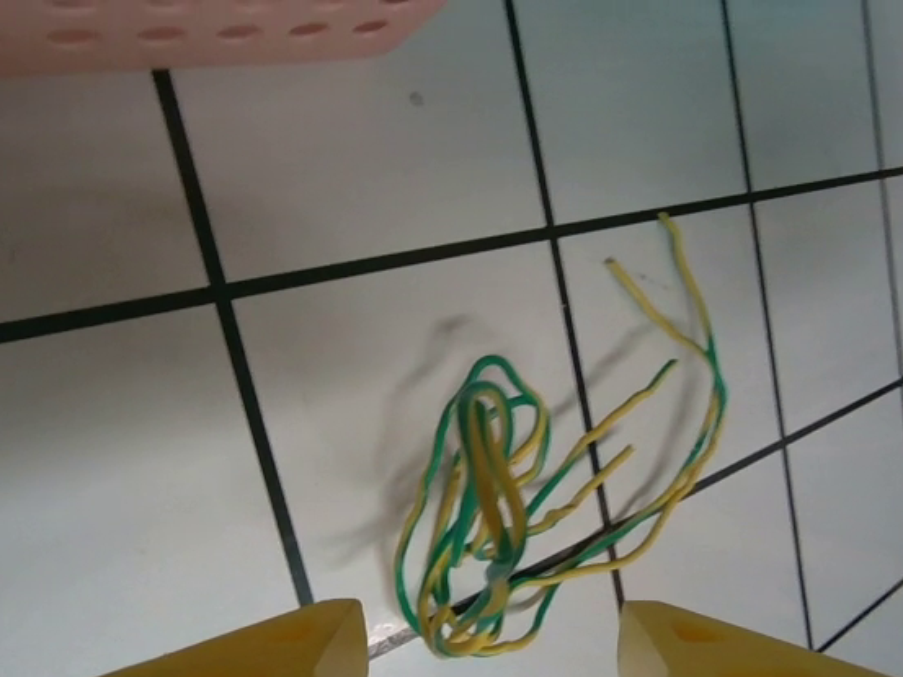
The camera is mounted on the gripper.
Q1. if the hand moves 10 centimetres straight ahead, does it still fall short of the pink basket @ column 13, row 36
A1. no

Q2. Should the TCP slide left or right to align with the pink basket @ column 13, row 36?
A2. For the pink basket @ column 13, row 36, it's left.

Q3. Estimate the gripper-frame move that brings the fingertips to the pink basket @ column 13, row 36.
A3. You'd move 8.1 centimetres left, 7.8 centimetres up and 5.4 centimetres forward.

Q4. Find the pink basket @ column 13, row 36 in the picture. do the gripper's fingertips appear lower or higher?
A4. In the picture, the gripper's fingertips appear lower than the pink basket @ column 13, row 36.

